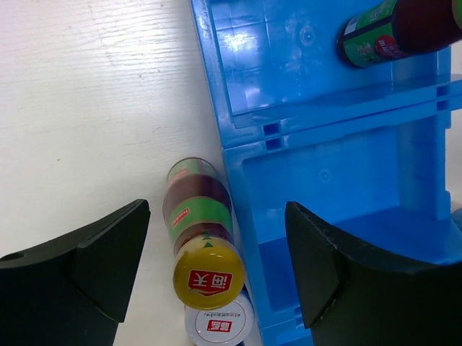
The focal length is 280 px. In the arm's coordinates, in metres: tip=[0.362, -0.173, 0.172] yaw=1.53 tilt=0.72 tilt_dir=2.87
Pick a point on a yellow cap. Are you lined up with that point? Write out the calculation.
Yellow cap: at (209, 274)
Where the gripper would land if lowered vertically: (207, 191)
Offset right in the image ≈ -0.007 m
Offset up in the image ≈ -0.022 m
Image right, in the arm's axes = (cos(yaw), sin(yaw)) = (cos(1.53), sin(1.53)) = (0.041, 0.999)
Image up, in the arm's axes = (-sin(yaw), cos(yaw)) = (-0.999, 0.041)
Move = offset right * image right + offset up * image up = -0.007 * (0.041, 0.999) + (-0.022) * (-0.999, 0.041) = (0.022, -0.008) m
New position = tip + move = (0.362, -0.173) + (0.022, -0.008) = (0.384, -0.181) m
Distance to move = sqrt(0.022^2 + (-0.008)^2) = 0.023 m
Lined up (within 0.02 m)? 0.023 >= 0.02, so no
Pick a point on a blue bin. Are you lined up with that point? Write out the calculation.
Blue bin: at (304, 129)
Where the gripper would land if lowered vertically: (207, 191)
Offset right in the image ≈ 0.070 m
Offset up in the image ≈ 0.039 m
Image right, in the arm's axes = (cos(yaw), sin(yaw)) = (cos(1.53), sin(1.53)) = (0.041, 0.999)
Image up, in the arm's axes = (-sin(yaw), cos(yaw)) = (-0.999, 0.041)
Move = offset right * image right + offset up * image up = 0.070 * (0.041, 0.999) + 0.039 * (-0.999, 0.041) = (-0.036, 0.072) m
New position = tip + move = (0.362, -0.173) + (-0.036, 0.072) = (0.326, -0.101) m
Distance to move = sqrt((-0.036)^2 + 0.072^2) = 0.080 m
Lined up (within 0.02 m)? 0.080 >= 0.02, so no
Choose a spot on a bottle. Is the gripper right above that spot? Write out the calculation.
Bottle: at (398, 29)
Where the gripper would land if lowered vertically: (207, 191)
Offset right in the image ≈ 0.153 m
Offset up in the image ≈ 0.115 m
Image right, in the arm's axes = (cos(yaw), sin(yaw)) = (cos(1.53), sin(1.53)) = (0.041, 0.999)
Image up, in the arm's axes = (-sin(yaw), cos(yaw)) = (-0.999, 0.041)
Move = offset right * image right + offset up * image up = 0.153 * (0.041, 0.999) + 0.115 * (-0.999, 0.041) = (-0.109, 0.158) m
New position = tip + move = (0.362, -0.173) + (-0.109, 0.158) = (0.253, -0.015) m
Distance to move = sqrt((-0.109)^2 + 0.158^2) = 0.192 m
Lined up (within 0.02 m)? 0.192 >= 0.02, so no
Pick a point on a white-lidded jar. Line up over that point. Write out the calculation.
White-lidded jar: at (227, 326)
Where the gripper would land if lowered vertically: (207, 191)
Offset right in the image ≈ 0.020 m
Offset up in the image ≈ -0.130 m
Image right, in the arm's axes = (cos(yaw), sin(yaw)) = (cos(1.53), sin(1.53)) = (0.041, 0.999)
Image up, in the arm's axes = (-sin(yaw), cos(yaw)) = (-0.999, 0.041)
Move = offset right * image right + offset up * image up = 0.020 * (0.041, 0.999) + (-0.130) * (-0.999, 0.041) = (0.131, 0.015) m
New position = tip + move = (0.362, -0.173) + (0.131, 0.015) = (0.493, -0.158) m
Distance to move = sqrt(0.131^2 + 0.015^2) = 0.132 m
Lined up before moving (within 0.02 m)? 0.132 >= 0.02, so no
